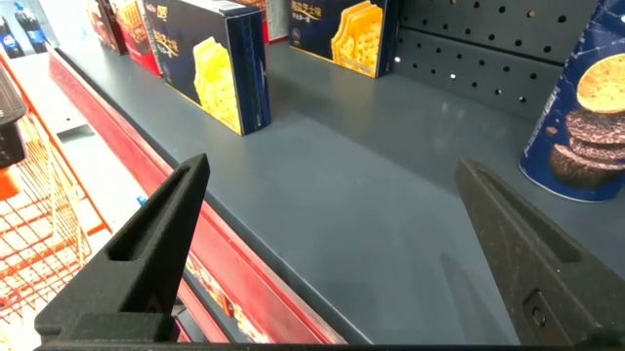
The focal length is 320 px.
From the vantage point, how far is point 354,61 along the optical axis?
396 millimetres

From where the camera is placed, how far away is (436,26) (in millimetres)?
343

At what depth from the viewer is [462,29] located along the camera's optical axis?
1.073 feet

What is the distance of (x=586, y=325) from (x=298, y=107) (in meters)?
0.294

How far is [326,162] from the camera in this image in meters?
0.267

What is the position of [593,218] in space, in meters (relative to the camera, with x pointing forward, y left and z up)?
(0.230, -0.202, -0.031)

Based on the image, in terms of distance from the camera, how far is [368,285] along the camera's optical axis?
0.188 metres

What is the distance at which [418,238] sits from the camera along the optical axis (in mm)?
214

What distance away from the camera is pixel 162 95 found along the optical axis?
34.9cm

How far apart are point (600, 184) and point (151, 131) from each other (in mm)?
364

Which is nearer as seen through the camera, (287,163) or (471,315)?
(471,315)

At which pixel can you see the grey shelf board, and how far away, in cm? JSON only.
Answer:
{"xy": [371, 214], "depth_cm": 22.7}

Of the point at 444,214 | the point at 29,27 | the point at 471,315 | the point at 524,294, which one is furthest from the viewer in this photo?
the point at 29,27

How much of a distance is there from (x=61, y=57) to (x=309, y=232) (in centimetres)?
44.1

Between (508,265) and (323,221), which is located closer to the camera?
(508,265)

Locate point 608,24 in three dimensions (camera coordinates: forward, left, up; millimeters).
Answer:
(183, -169, 86)

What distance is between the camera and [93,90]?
35.9 centimetres
